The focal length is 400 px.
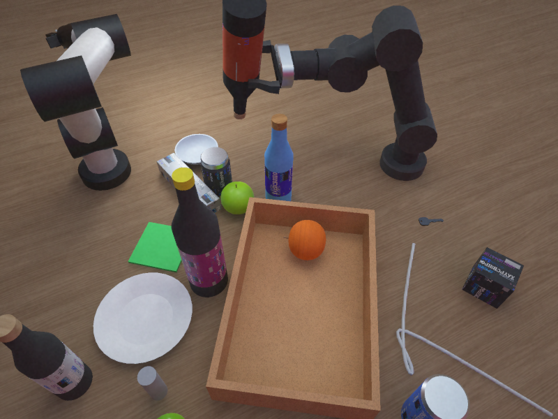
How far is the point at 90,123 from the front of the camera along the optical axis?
0.785 metres

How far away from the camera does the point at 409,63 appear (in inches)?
29.58

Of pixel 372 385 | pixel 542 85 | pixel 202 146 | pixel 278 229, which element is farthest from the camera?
pixel 542 85

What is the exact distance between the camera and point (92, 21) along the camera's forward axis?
33.17 inches

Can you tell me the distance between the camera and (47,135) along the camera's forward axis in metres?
1.077

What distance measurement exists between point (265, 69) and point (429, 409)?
105.7 cm

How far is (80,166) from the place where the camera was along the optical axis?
3.131 ft

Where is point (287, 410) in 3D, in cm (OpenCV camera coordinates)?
(1.4, 32.5, 65.5)

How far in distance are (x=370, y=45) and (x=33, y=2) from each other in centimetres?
146.4

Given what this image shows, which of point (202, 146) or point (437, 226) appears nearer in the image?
point (437, 226)

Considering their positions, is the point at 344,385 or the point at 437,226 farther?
the point at 437,226

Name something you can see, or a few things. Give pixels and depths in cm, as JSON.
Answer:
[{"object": "plate", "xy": [142, 318], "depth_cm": 75.0}, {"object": "key", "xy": [427, 221], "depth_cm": 90.0}, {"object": "bottle", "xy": [45, 359], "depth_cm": 55.8}]

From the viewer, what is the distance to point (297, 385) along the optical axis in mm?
678

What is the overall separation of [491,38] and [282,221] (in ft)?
3.645

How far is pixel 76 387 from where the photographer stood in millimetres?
643

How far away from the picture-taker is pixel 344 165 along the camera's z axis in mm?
1013

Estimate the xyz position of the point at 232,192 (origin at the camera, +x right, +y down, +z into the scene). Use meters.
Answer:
(-0.099, -0.037, 0.865)

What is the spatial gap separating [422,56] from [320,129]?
52.5cm
